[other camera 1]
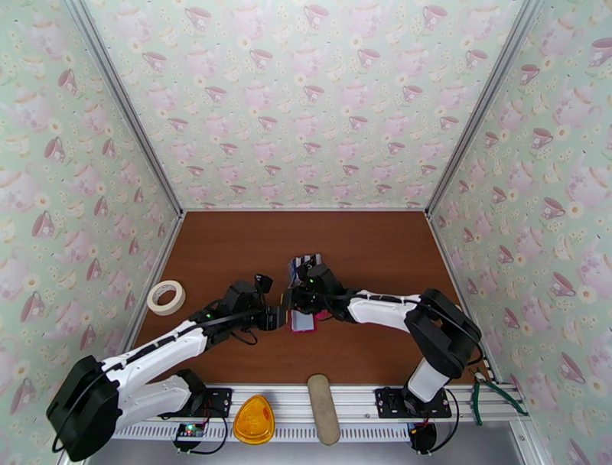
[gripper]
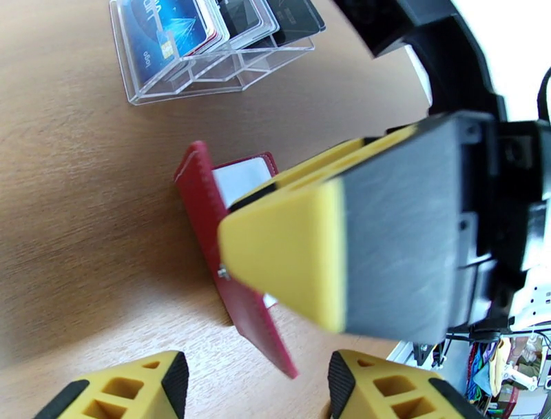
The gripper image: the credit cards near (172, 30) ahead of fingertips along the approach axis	0.11 m
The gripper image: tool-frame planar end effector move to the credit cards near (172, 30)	0.05 m to the left; 0.12 m up
